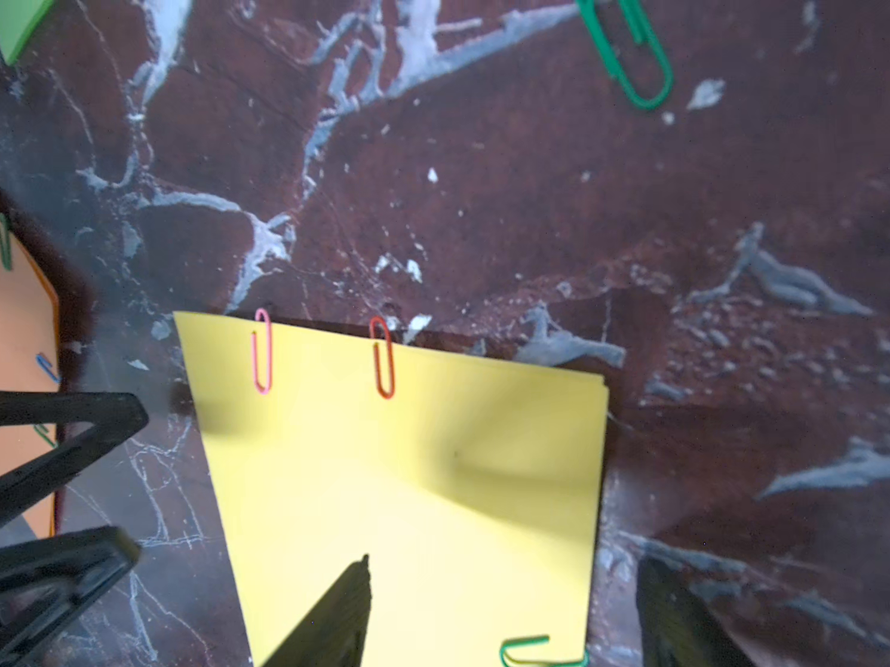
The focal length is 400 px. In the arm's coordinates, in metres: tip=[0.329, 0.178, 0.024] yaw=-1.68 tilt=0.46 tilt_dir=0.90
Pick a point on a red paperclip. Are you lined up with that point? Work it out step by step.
Red paperclip: at (383, 358)
Going straight down, the gripper lands at: (524, 545)
Gap right in the image ≈ -0.042 m
Gap up in the image ≈ 0.044 m
Image right, in the arm's axes = (cos(yaw), sin(yaw)) = (cos(-1.68), sin(-1.68)) = (-0.109, -0.994)
Image up, in the arm's axes = (-sin(yaw), cos(yaw)) = (0.994, -0.109)
Move = gap right × image right + gap up × image up = -0.042 × (-0.109, -0.994) + 0.044 × (0.994, -0.109) = (0.048, 0.037) m
New position = tip + move = (0.329, 0.178) + (0.048, 0.037) = (0.377, 0.215) m
Distance to move = √(0.048² + 0.037²) = 0.061 m
Lined up (within 0.02 m)? 0.061 ≥ 0.02, so no
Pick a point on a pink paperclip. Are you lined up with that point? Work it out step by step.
Pink paperclip: at (261, 359)
Going straight down, the gripper lands at: (524, 545)
Gap right in the image ≈ -0.093 m
Gap up in the image ≈ 0.038 m
Image right, in the arm's axes = (cos(yaw), sin(yaw)) = (cos(-1.68), sin(-1.68)) = (-0.109, -0.994)
Image up, in the arm's axes = (-sin(yaw), cos(yaw)) = (0.994, -0.109)
Move = gap right × image right + gap up × image up = -0.093 × (-0.109, -0.994) + 0.038 × (0.994, -0.109) = (0.048, 0.088) m
New position = tip + move = (0.329, 0.178) + (0.048, 0.088) = (0.377, 0.266) m
Distance to move = √(0.048² + 0.088²) = 0.100 m
Lined up (within 0.02 m)? 0.100 ≥ 0.02, so no
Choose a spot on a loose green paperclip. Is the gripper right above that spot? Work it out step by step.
Loose green paperclip: at (628, 55)
Going straight down, the gripper lands at: (524, 545)
Gap right in the image ≈ 0.020 m
Gap up in the image ≈ 0.104 m
Image right, in the arm's axes = (cos(yaw), sin(yaw)) = (cos(-1.68), sin(-1.68)) = (-0.109, -0.994)
Image up, in the arm's axes = (-sin(yaw), cos(yaw)) = (0.994, -0.109)
Move = gap right × image right + gap up × image up = 0.020 × (-0.109, -0.994) + 0.104 × (0.994, -0.109) = (0.101, -0.031) m
New position = tip + move = (0.329, 0.178) + (0.101, -0.031) = (0.430, 0.147) m
Distance to move = √(0.101² + (-0.031)²) = 0.106 m
Lined up (within 0.02 m)? 0.106 ≥ 0.02, so no
